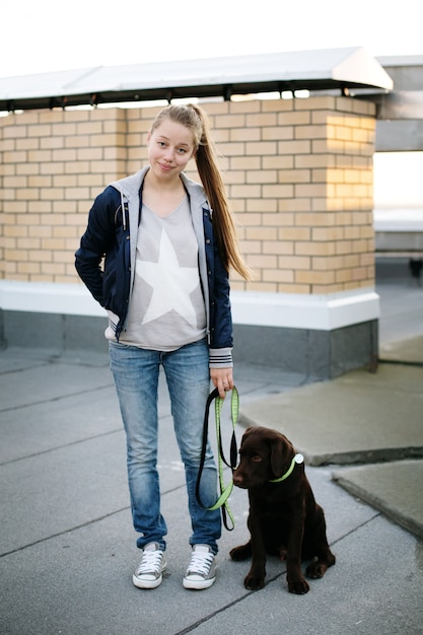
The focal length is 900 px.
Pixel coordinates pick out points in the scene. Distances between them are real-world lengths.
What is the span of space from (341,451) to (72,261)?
162 inches

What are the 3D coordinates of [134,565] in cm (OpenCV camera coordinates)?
(-34, 108, 395)

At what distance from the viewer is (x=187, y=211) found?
3.69 m

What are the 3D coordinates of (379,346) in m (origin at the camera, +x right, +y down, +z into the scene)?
(1.66, 0.29, 8.94)

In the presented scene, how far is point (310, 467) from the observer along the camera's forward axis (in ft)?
17.3

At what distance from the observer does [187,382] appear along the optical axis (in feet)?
12.2

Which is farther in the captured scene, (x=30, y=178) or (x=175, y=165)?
(x=30, y=178)

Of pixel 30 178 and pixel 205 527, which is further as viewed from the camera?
pixel 30 178

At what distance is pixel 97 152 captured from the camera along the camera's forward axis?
8.38 m

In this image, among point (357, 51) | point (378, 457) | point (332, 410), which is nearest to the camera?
point (378, 457)

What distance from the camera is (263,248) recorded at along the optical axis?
7.80 m

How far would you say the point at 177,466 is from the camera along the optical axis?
535 cm

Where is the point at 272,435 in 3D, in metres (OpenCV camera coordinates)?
(0.24, 0.47, 3.59)

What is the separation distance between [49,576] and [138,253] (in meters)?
1.42

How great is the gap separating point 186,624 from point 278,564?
67 cm

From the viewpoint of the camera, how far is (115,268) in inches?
141

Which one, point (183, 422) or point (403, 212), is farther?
point (403, 212)

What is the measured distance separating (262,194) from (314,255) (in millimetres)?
708

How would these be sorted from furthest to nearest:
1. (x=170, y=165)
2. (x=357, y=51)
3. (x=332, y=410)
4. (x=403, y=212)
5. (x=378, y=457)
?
(x=403, y=212)
(x=357, y=51)
(x=332, y=410)
(x=378, y=457)
(x=170, y=165)

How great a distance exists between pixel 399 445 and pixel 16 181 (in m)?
5.05

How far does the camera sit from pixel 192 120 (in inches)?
142

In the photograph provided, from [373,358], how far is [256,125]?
2276mm

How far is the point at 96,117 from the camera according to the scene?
27.4ft
